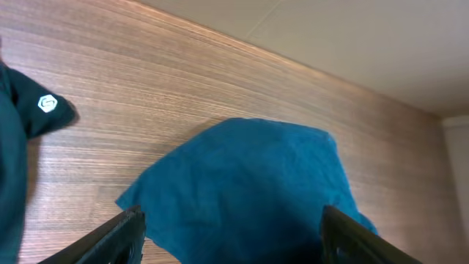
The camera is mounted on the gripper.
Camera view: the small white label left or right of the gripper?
left
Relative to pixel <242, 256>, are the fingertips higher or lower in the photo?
higher
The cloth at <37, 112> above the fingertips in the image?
yes
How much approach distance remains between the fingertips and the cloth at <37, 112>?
177 mm
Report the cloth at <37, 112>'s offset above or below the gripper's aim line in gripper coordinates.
down 25 mm
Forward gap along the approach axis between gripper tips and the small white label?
187 mm
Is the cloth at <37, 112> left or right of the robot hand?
left
